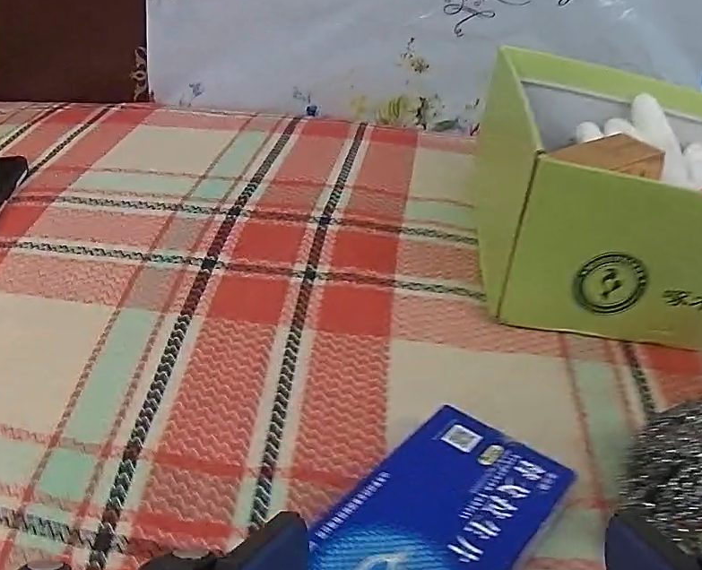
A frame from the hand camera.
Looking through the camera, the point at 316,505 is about 0.214 m away.
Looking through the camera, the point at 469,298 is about 0.319 m away.
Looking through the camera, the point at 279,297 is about 0.311 m away.
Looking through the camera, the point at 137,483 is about 0.217 m away.
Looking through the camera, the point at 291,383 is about 0.266 m away.
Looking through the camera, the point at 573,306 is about 0.293 m away.
